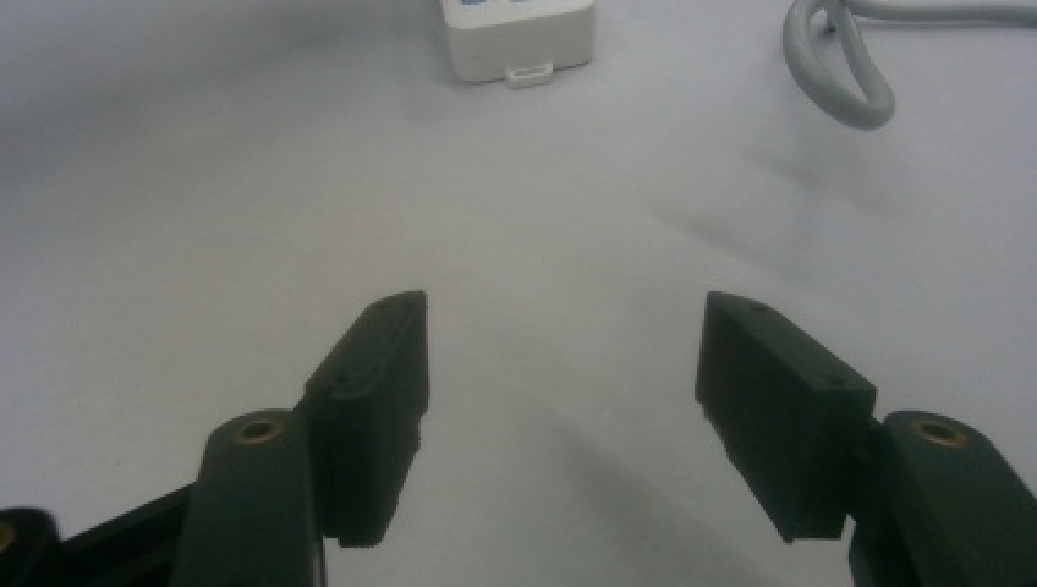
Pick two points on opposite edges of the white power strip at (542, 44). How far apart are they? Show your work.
True size ≈ 6.8 cm
Opposite edges: (448, 44), (593, 44)
Size in pixels = 593 − 448 = 145 px
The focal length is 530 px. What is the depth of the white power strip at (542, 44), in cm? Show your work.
Distance = focal length × true size ÷ size in pixels = 530 × 6.8 ÷ 145 = 24.9 cm
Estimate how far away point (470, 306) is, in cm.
17.8
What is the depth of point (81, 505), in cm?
14.8
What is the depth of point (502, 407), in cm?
15.6
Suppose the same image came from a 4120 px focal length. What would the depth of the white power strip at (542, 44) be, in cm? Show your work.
Distance = focal length × true size ÷ size in pixels = 4120 × 6.8 ÷ 145 = 193.2 cm
